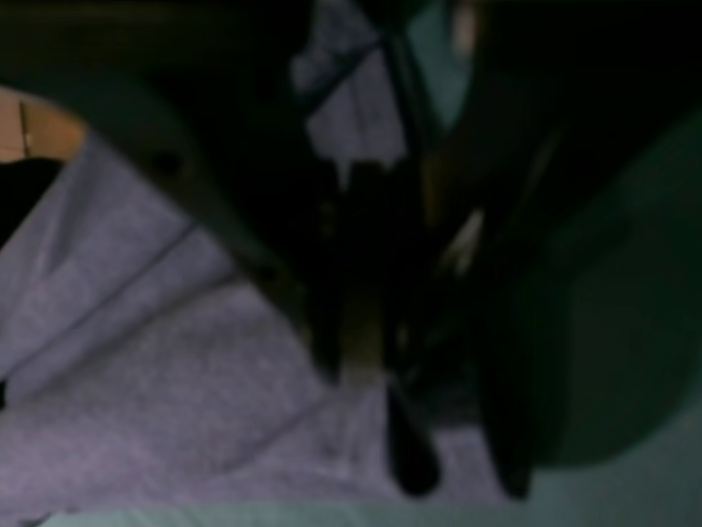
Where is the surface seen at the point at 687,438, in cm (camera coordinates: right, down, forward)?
(7.2, 3.8, 11.0)

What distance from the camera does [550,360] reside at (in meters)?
0.131

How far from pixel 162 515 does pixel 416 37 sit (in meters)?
0.237

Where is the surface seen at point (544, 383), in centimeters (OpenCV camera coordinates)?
(5.0, 3.2, 13.1)

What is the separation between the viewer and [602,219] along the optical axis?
12.7 centimetres

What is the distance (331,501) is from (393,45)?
148 mm

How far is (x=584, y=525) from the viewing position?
122mm

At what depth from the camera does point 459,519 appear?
0.144 metres

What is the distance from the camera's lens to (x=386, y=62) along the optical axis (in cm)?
16.2

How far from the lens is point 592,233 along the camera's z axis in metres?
0.128

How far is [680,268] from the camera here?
0.374ft

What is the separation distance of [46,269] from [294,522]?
21.9cm

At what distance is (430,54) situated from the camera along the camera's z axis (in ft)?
0.523

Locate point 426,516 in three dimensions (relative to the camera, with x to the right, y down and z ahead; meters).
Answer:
(0.022, 0.076, 0.151)

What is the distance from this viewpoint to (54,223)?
318 mm

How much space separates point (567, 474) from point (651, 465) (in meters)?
0.019
